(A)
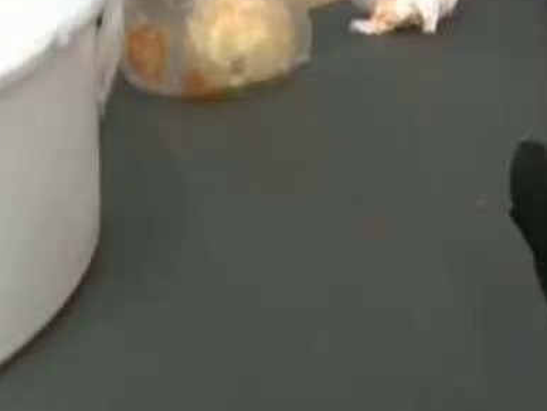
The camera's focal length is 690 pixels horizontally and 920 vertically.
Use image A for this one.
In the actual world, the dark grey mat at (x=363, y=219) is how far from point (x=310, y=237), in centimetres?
2.6 centimeters.
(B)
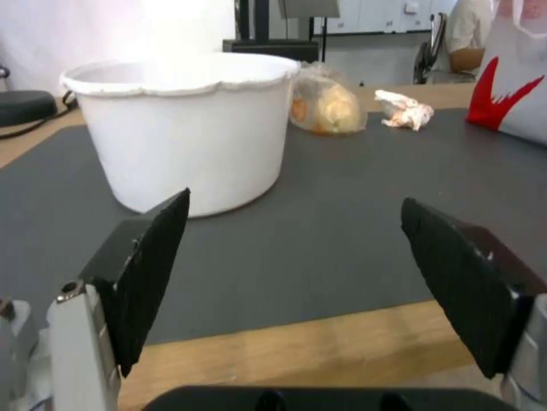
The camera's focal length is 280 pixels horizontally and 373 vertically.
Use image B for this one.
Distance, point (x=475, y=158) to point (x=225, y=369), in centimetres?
39.5 centimeters.
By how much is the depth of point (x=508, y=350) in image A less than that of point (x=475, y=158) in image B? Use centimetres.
12.3 centimeters.
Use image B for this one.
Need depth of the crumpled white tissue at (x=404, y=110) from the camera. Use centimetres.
47.8 centimeters.
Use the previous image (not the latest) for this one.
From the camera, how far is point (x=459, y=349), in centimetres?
25.5 centimeters.
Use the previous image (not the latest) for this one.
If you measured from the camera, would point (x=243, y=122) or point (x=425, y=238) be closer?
Point (x=425, y=238).
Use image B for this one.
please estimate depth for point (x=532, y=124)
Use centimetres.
40.1 centimeters.
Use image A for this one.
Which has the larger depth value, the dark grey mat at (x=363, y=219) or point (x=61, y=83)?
The dark grey mat at (x=363, y=219).
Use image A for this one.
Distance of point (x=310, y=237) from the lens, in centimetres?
31.5 centimeters.
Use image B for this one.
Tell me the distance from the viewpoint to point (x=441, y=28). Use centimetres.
211.8 centimeters.
